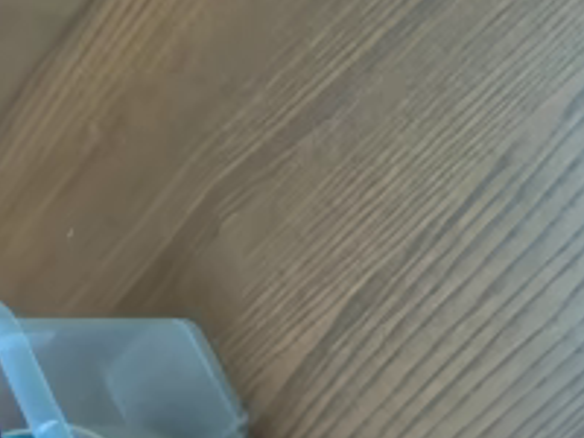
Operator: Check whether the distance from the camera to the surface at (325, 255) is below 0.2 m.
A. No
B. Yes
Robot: A
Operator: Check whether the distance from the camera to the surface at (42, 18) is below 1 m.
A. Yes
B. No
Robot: A
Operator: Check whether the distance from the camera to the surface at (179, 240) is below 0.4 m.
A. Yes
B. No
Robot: B
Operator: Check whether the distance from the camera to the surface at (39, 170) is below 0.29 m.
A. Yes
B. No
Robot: B
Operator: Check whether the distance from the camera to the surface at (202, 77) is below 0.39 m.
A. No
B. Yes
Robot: A
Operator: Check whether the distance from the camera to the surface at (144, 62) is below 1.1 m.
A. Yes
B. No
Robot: A
